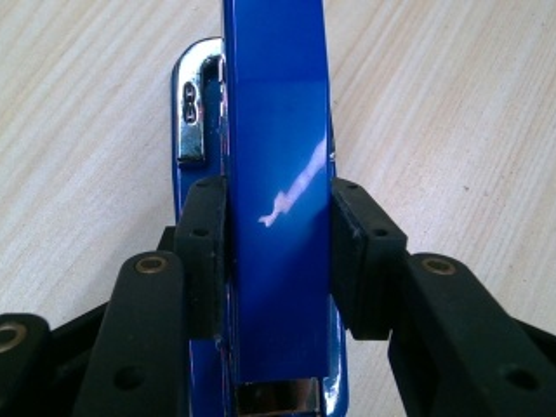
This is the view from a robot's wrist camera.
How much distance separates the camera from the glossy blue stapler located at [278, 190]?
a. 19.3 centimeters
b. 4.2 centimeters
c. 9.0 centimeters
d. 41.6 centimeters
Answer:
c
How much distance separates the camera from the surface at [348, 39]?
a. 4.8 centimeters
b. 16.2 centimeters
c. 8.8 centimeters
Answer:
b
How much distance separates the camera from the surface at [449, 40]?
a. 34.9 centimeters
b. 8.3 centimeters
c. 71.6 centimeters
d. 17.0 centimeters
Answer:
d
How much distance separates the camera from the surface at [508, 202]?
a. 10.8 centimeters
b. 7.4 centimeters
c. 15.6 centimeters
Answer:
c
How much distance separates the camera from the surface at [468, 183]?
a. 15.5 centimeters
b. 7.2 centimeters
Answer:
a
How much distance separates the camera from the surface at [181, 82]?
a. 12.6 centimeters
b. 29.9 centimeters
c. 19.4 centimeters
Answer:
a
